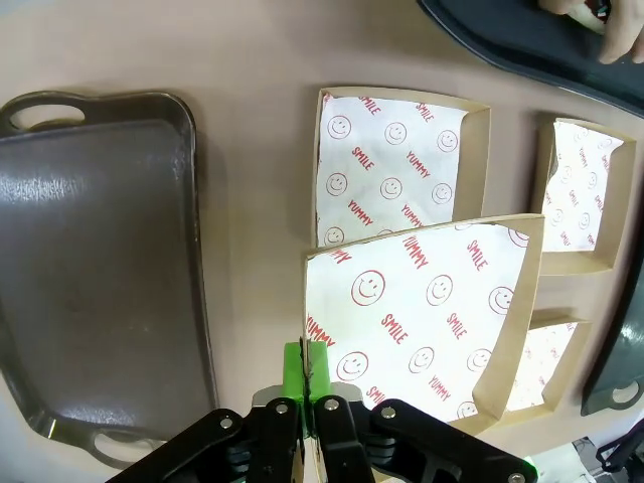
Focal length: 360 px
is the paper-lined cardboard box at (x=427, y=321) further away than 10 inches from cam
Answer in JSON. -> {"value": false}
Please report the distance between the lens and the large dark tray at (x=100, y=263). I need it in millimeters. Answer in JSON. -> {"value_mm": 284}
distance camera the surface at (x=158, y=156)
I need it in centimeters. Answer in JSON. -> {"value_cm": 26.1}
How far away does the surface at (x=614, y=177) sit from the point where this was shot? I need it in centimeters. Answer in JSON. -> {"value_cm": 29.3}
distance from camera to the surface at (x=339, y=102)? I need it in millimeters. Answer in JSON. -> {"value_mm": 253}
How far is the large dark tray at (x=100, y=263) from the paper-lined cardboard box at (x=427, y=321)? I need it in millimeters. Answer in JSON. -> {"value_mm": 270}
